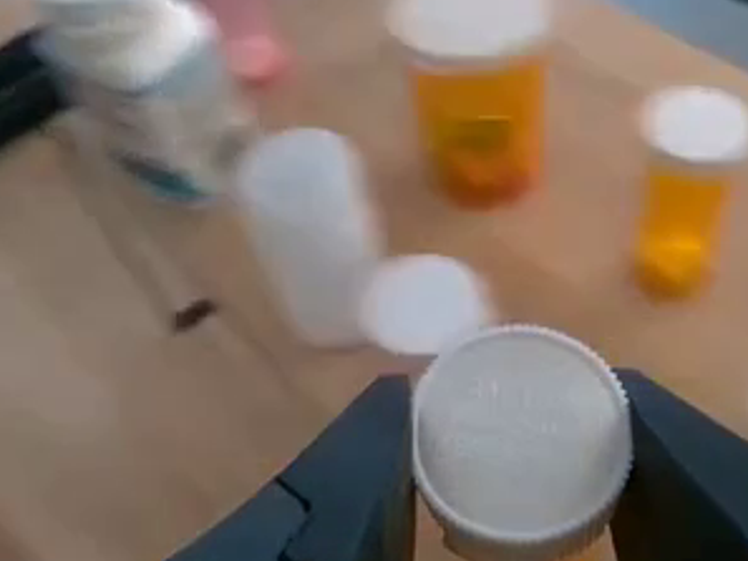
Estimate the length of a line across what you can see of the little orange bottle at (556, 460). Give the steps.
True size ≈ 2.4 cm
Opposite edges: (437, 520), (629, 424)
Size in pixels = √((629 - 437)² + (520 - 424)²) = 215 px
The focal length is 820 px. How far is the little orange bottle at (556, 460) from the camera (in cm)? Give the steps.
Depth = focal length · true size / size in pixels = 820 · 2.4 / 215 = 9.2 cm
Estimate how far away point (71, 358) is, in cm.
43.3
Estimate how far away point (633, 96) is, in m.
0.297
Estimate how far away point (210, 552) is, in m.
0.061
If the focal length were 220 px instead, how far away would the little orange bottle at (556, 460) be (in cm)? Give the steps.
Depth = focal length · true size / size in pixels = 220 · 2.4 / 215 = 2.5 cm
